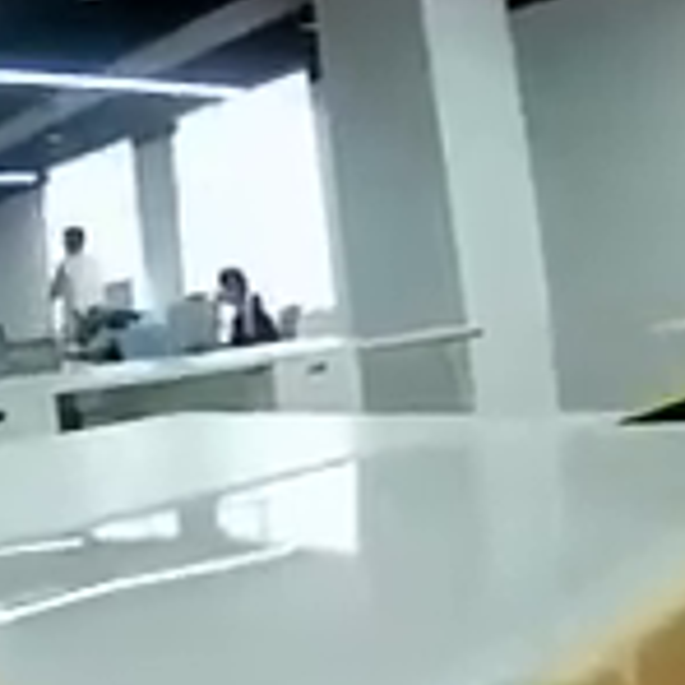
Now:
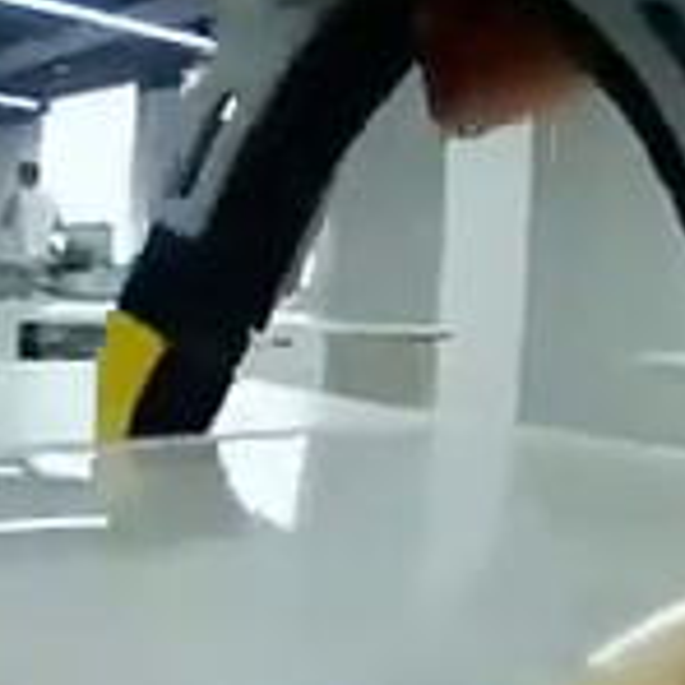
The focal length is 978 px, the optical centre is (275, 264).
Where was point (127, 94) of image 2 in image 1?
[122, 152]
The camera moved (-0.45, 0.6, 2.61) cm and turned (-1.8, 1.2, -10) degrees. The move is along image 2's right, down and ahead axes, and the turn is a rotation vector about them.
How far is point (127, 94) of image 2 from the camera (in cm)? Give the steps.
In image 1: (122, 152)
Lens distortion: small
Without the rotation = (122, 152) rotated by (1.8, -1.2, 10) degrees = (125, 94)
Shift in x = 125 - 127 = -2 px, too small to triangulate
Depth ≈ 554.3 cm
